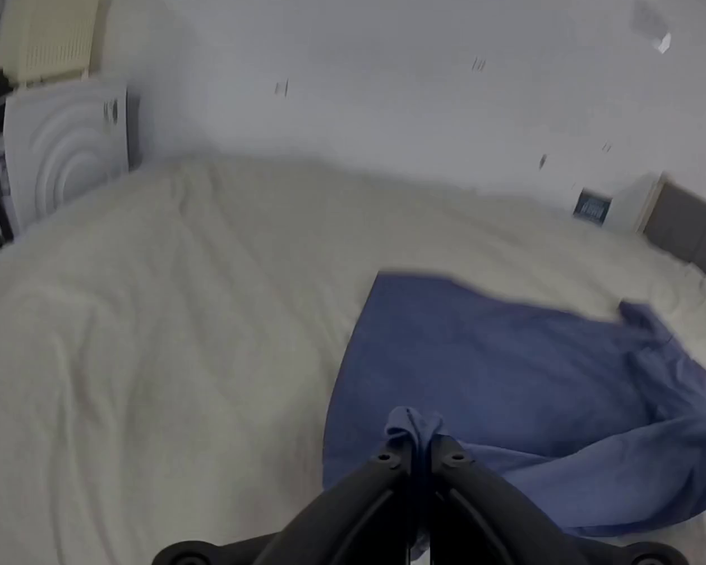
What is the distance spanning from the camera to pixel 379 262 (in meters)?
0.496

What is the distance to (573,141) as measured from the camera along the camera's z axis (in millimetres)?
935

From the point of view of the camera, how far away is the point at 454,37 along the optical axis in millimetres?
821

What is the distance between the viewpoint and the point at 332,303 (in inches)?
15.75

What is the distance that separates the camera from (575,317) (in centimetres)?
40.4

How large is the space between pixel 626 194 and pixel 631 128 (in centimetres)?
30.0

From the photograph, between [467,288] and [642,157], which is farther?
[642,157]

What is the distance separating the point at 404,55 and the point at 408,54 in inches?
0.56

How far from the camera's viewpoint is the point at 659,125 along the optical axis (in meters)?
0.798

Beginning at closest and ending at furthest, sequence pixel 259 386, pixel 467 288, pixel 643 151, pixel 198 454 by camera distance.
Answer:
pixel 198 454
pixel 259 386
pixel 467 288
pixel 643 151

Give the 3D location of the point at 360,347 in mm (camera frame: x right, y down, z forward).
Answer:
(8, 70, 341)

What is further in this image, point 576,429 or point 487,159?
point 487,159

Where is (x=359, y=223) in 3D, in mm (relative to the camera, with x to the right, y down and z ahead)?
(11, -116, 620)

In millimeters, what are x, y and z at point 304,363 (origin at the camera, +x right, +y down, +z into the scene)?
(-51, 81, 319)

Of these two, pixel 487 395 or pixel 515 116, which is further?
pixel 515 116

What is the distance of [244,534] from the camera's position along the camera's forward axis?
183 millimetres

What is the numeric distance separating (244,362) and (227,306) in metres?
0.092

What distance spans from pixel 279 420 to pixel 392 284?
24.6cm

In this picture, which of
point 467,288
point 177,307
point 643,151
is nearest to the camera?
point 177,307

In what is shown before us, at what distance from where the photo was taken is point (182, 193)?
669 mm

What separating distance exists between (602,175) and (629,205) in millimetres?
227

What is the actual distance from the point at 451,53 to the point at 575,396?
1.065 meters

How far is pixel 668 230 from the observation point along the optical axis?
2.681ft
